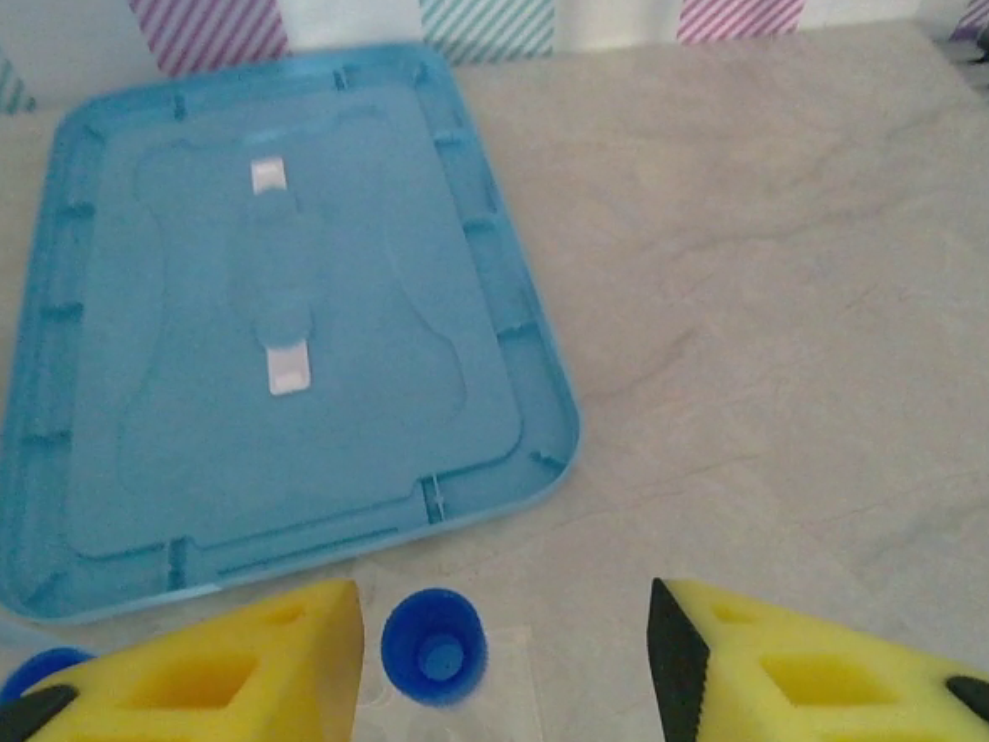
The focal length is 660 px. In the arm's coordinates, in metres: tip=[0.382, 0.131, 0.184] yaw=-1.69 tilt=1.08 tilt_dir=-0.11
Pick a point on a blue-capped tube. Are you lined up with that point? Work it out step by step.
Blue-capped tube: at (434, 645)
Where the gripper would land if lowered vertically: (507, 626)
Offset right in the picture ≈ -0.012 m
Offset up in the picture ≈ -0.001 m
Picture right, in the arm's axes = (cos(yaw), sin(yaw)) = (cos(-1.69), sin(-1.69)) = (-0.119, -0.993)
Picture up, in the arm's axes = (-sin(yaw), cos(yaw)) = (0.993, -0.119)
Move = offset right · picture right + offset up · picture up = -0.012 · (-0.119, -0.993) + (-0.001) · (0.993, -0.119) = (0.000, 0.012) m
New position = tip + move = (0.382, 0.131) + (0.000, 0.012) = (0.382, 0.143) m
Length of the move = √(0.000² + 0.012²) = 0.012 m
Lined up (within 0.02 m)? 0.012 < 0.02, so yes
